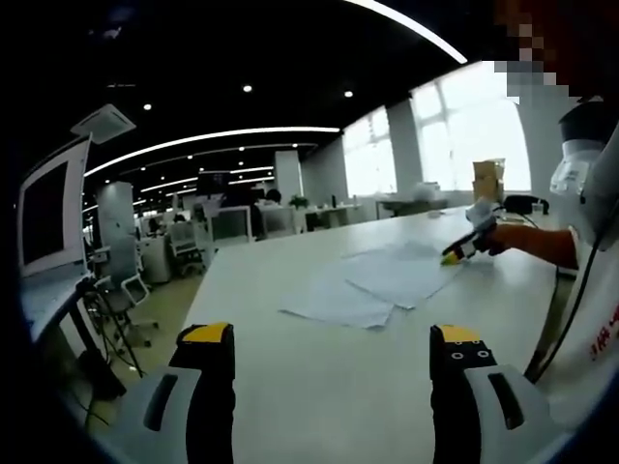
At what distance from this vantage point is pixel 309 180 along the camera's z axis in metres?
6.969

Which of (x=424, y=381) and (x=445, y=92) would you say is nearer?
(x=424, y=381)

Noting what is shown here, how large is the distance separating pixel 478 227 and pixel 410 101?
10.808ft

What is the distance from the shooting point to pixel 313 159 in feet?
21.362

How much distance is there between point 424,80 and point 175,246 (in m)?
4.815

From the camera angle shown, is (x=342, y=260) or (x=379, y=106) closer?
(x=342, y=260)

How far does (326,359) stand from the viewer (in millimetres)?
225

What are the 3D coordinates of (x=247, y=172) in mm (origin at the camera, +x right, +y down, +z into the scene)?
(-2523, -1867, 5805)

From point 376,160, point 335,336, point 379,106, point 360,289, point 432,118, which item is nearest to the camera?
point 335,336

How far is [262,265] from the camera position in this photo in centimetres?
65.3

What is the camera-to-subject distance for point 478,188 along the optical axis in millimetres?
1404

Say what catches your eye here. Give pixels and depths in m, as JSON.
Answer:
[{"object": "box", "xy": [488, 179], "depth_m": 1.295}]

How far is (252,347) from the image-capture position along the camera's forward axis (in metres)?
0.249

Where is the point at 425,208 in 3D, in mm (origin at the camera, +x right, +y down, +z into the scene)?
(1323, -331, 2557)

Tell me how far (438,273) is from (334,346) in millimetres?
320

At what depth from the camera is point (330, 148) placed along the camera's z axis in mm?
5540

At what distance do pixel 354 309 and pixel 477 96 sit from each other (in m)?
3.005

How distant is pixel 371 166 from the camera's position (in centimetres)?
411.2
